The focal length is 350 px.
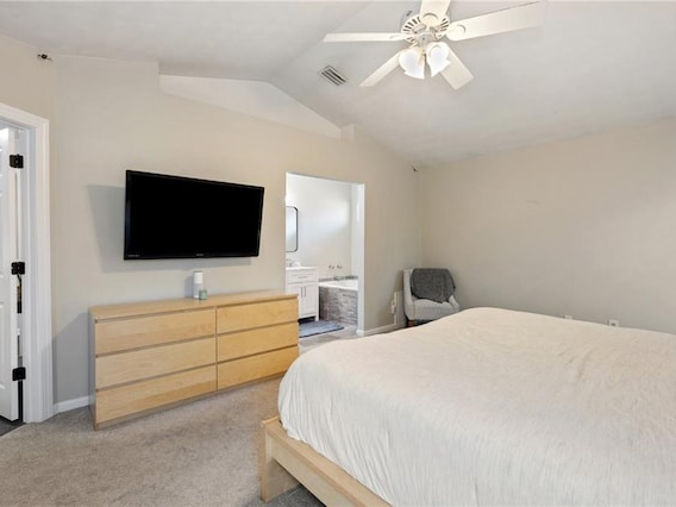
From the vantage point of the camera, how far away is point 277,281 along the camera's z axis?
12.6ft

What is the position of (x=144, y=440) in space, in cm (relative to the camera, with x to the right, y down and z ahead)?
(-123, 119, 223)

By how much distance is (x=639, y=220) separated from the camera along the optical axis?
3.49m

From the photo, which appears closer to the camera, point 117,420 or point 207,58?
point 117,420

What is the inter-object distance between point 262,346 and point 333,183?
13.2 ft

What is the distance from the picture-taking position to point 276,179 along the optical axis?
12.5 feet

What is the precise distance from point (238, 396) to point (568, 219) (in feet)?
12.7

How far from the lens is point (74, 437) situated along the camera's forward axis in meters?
2.26

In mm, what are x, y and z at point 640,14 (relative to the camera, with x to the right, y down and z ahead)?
(2015, -1587, 2359)

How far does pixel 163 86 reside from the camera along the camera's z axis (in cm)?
313

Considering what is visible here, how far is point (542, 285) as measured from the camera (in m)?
4.16

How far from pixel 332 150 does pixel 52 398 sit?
139 inches

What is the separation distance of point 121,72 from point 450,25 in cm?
252

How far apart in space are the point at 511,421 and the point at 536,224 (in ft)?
12.1

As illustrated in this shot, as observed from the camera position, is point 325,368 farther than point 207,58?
No

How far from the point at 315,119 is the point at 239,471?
3.61 m

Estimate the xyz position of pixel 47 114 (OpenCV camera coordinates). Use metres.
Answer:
(-2.07, -0.99, 2.50)

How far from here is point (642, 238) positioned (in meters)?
3.48

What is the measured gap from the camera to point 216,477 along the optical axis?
1888 millimetres

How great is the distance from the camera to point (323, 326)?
17.1 feet

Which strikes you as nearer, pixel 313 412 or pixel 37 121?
pixel 313 412

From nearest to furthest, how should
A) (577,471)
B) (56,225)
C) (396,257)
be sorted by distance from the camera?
(577,471) → (56,225) → (396,257)

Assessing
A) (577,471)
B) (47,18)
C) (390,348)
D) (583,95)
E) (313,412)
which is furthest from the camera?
(583,95)
